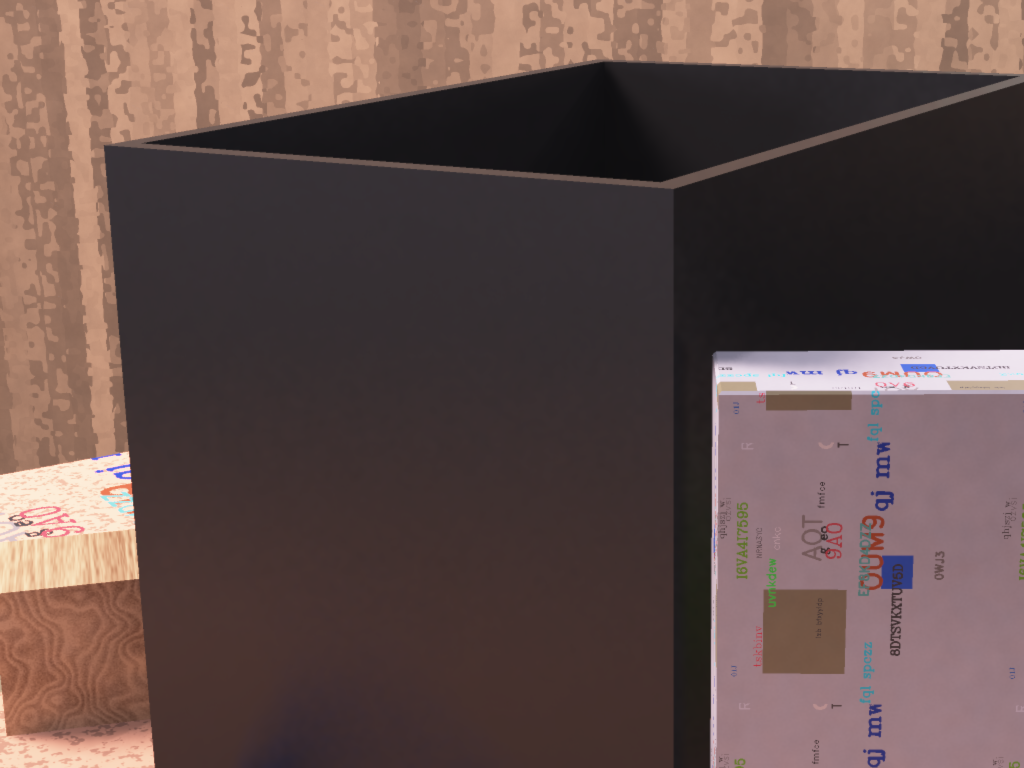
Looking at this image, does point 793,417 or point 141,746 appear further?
point 141,746

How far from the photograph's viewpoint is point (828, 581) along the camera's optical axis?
0.453 metres

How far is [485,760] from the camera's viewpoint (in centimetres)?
54.0

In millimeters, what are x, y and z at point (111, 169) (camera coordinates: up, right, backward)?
(67, -124, -569)

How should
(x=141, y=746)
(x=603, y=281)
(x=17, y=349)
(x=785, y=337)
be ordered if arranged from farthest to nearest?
1. (x=17, y=349)
2. (x=141, y=746)
3. (x=785, y=337)
4. (x=603, y=281)

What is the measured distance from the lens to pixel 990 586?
17.75 inches

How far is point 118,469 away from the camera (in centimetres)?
97.6

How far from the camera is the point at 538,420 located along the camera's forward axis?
501 millimetres

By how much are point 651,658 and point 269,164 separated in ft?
0.588

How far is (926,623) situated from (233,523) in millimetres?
226

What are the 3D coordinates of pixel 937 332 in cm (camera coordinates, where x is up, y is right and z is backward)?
(1.8, 14.8, -63.6)

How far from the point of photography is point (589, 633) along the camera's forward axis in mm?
508

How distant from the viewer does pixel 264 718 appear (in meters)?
0.588

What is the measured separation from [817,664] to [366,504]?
0.150m

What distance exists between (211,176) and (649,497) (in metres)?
0.167

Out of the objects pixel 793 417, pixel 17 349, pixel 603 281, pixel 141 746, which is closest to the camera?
pixel 793 417

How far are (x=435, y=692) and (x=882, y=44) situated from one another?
256.6cm

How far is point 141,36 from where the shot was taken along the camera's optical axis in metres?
3.188

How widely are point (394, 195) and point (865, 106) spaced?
29.3 cm

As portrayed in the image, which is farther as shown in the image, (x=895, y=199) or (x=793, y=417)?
(x=895, y=199)

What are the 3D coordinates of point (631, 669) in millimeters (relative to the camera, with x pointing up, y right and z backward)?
(-78, 33, -503)

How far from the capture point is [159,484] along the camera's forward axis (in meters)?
0.590
